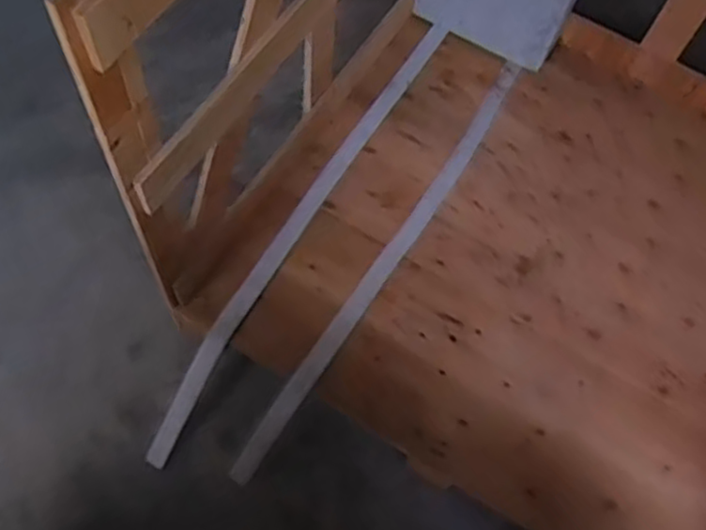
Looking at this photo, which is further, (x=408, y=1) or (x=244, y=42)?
(x=408, y=1)

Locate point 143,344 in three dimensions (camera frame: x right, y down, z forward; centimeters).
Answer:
(-38.6, 14.6, 132.4)

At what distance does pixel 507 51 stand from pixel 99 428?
1165 mm

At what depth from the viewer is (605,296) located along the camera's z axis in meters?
1.359

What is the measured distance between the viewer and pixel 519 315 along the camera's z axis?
52.21 inches

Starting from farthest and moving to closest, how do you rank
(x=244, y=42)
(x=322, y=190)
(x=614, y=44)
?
(x=614, y=44)
(x=322, y=190)
(x=244, y=42)

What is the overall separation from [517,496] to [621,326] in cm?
38.1

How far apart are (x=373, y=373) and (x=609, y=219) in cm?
58.6

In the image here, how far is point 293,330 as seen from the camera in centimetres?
127.5

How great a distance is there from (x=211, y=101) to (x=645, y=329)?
87.7cm

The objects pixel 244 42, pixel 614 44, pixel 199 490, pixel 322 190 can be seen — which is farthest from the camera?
pixel 614 44

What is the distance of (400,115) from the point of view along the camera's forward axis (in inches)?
59.43

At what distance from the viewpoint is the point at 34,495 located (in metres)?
1.206

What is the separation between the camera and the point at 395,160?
1446mm

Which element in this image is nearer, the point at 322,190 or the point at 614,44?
the point at 322,190

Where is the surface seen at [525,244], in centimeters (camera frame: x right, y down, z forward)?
(33.5, -3.9, 139.9)

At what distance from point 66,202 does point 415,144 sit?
698 millimetres

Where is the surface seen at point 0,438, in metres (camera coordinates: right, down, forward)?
(-0.598, 0.294, 1.221)

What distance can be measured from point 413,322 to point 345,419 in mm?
214

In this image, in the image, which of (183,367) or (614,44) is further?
(614,44)

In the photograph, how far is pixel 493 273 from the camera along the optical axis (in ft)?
4.490

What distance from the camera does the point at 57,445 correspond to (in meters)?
1.232

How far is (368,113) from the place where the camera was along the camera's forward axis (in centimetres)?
151.0
